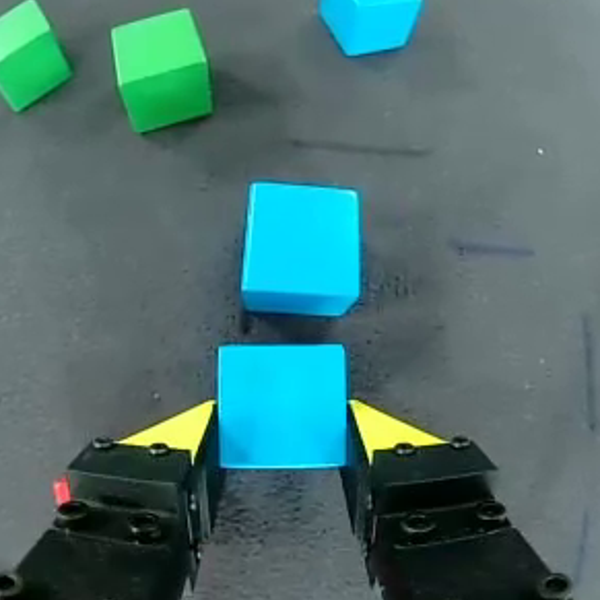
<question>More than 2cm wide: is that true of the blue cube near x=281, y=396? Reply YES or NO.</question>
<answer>YES</answer>
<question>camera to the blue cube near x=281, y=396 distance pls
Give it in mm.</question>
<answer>99mm.</answer>
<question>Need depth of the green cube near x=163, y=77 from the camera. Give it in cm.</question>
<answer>Close to 12.9cm.</answer>
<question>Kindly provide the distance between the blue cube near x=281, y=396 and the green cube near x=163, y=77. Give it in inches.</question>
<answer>It comes to 4.1in.</answer>
